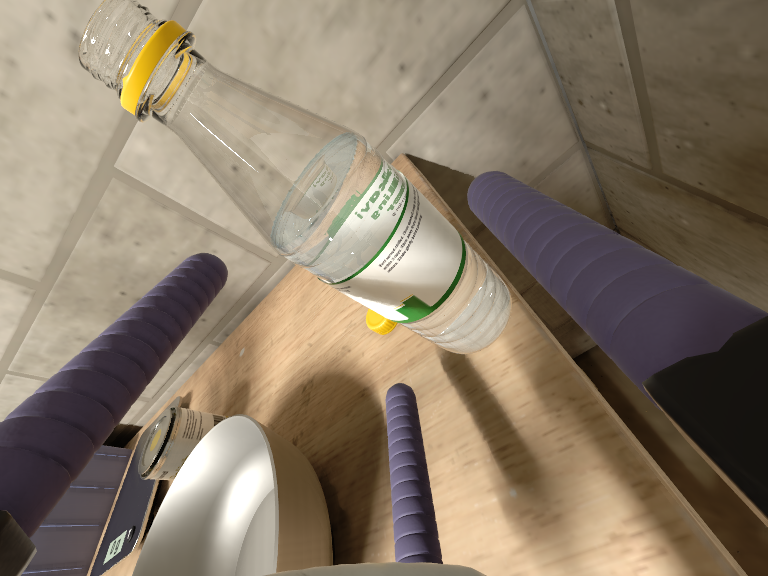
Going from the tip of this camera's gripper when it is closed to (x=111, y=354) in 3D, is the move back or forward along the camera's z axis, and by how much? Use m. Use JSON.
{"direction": "back", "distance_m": 0.068}

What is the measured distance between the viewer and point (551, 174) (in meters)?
0.484

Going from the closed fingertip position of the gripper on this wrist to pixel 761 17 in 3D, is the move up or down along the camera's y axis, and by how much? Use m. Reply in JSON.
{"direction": "up", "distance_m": 0.160}

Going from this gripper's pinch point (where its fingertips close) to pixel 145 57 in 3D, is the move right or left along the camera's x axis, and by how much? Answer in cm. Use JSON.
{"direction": "left", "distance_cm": 5.8}

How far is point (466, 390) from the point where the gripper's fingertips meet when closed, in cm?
10.1

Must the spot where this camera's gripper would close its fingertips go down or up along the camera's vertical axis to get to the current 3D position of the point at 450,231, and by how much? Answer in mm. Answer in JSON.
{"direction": "up", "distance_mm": 31}

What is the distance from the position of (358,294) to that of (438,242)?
4.5 centimetres

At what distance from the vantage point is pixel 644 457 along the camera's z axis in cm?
12.7

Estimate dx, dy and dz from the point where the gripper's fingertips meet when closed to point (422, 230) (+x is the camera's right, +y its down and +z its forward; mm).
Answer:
(25, -28, -8)

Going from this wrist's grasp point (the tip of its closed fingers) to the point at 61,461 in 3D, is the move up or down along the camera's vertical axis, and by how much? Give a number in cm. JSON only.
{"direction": "down", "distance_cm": 3.0}

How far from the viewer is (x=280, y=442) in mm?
207

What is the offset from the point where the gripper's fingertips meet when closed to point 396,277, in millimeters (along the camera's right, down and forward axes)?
(14, -7, -6)

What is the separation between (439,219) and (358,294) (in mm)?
53

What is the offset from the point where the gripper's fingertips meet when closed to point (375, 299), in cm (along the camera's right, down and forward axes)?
(0.4, 0.3, 0.4)

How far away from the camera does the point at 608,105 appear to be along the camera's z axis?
0.346 meters

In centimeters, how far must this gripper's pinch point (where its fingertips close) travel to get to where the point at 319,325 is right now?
22.4

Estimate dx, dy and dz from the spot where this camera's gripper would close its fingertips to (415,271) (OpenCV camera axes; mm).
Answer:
(23, -10, -4)

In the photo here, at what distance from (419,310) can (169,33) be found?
13.3 centimetres

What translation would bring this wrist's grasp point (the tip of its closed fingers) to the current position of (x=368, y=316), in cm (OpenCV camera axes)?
(-0.6, 2.3, 13.3)

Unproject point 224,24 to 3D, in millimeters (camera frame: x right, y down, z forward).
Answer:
(-154, -254, 292)
